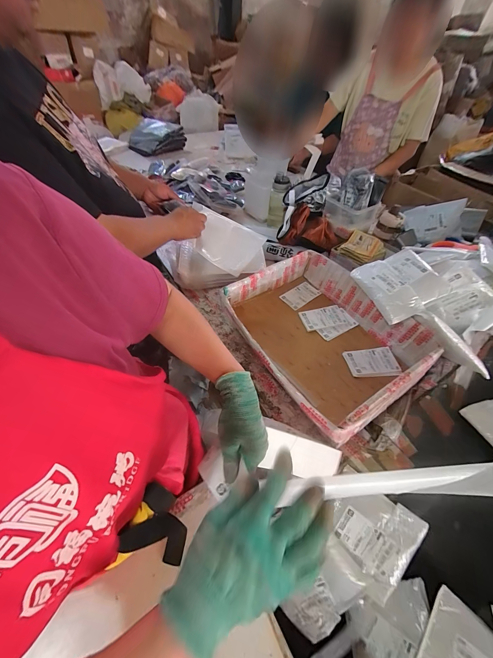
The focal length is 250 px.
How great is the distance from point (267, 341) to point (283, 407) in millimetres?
186

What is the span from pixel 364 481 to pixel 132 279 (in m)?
0.412

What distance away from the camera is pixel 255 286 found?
2.504 ft

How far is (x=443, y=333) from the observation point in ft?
1.834

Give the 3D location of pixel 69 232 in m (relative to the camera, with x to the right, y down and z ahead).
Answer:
(-0.145, -0.078, 0.205)

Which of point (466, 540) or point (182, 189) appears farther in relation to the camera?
point (182, 189)

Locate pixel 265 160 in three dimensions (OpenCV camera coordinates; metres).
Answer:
(0.106, -0.951, 1.418)

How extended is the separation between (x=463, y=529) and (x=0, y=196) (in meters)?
0.943

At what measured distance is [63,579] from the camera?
211 millimetres

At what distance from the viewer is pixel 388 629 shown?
0.531m

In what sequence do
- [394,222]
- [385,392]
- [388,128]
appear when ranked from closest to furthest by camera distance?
[385,392], [394,222], [388,128]

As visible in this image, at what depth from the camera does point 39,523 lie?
18.9 cm

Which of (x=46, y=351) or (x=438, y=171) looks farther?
(x=438, y=171)

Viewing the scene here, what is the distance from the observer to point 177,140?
144.1cm

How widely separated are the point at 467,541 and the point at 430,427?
0.809 feet

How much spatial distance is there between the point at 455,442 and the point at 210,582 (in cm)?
63.9

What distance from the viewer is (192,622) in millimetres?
203

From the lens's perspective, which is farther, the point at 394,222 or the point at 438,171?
the point at 438,171

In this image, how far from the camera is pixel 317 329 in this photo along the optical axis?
0.740m

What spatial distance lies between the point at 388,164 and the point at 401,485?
139.2cm

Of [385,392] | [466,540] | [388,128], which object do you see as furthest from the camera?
[388,128]

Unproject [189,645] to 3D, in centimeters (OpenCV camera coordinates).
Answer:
(-4.5, 25.0, 19.9)

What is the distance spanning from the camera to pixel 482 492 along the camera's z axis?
0.408 meters
